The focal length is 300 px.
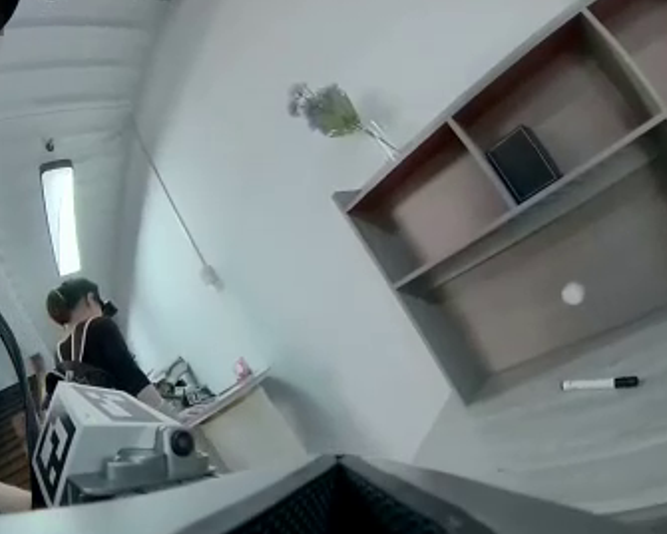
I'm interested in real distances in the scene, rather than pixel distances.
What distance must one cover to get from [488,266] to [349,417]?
78.3 cm

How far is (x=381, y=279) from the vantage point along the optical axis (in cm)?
83.6

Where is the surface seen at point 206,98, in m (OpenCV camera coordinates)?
(-0.519, -0.704, 1.139)

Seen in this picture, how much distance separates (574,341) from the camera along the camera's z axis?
20.17 inches

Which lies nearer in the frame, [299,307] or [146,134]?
[299,307]

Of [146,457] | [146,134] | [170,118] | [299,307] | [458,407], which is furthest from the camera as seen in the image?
[146,134]

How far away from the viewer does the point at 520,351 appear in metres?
0.590

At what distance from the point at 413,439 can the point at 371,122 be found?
960 millimetres

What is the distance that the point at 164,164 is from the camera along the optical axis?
1485mm

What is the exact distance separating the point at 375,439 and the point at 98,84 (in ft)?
7.277

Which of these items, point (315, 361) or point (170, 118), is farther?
point (170, 118)

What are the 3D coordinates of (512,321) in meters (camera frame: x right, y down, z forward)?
(0.393, 0.111, 0.593)

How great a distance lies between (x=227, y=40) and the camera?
3.229 ft

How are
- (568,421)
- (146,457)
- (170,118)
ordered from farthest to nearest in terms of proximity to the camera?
(170,118)
(568,421)
(146,457)

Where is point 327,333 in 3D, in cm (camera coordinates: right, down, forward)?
(-2.1, 23.0, 102.0)

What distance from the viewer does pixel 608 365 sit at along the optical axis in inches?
14.92

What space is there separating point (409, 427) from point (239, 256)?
0.928 metres

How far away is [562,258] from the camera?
0.508 meters

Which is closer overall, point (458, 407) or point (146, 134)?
point (458, 407)

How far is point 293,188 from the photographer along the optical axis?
0.960 m

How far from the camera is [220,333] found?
1.527 meters

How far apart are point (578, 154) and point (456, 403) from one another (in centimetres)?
56.4

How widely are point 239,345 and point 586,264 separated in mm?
1404
